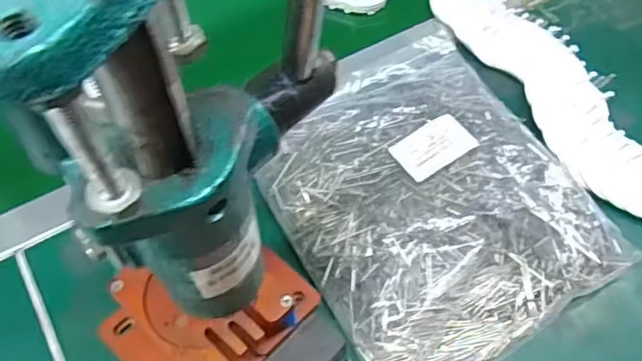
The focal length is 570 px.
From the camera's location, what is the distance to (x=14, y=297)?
1.428ft

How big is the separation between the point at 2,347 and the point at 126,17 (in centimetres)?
38.4

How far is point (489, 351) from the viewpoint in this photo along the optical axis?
0.40 metres

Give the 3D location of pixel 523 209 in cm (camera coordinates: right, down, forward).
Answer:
(15.3, 2.2, 43.0)

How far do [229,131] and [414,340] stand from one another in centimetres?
27.3

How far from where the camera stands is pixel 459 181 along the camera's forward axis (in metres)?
0.43

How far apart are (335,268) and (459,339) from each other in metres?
0.10

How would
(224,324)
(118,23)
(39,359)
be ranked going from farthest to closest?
(39,359)
(224,324)
(118,23)

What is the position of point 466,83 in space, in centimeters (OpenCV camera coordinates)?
(12.9, -8.6, 50.6)

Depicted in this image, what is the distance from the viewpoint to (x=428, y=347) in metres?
0.41

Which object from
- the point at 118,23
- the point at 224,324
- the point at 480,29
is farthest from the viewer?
the point at 480,29

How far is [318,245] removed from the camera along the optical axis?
17.04 inches

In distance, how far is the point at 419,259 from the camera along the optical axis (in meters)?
0.42

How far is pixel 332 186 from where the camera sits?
17.67 inches

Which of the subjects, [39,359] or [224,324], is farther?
[39,359]

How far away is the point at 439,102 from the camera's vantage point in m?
0.48

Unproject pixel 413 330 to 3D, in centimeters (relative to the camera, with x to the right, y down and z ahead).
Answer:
(6.7, 10.8, 41.0)

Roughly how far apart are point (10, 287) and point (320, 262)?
234 millimetres

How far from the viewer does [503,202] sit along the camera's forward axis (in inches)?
17.05

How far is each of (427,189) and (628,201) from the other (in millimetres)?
187

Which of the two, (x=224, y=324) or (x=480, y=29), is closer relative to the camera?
(x=224, y=324)

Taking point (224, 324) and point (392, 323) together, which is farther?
point (392, 323)

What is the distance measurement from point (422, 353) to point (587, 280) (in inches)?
5.38
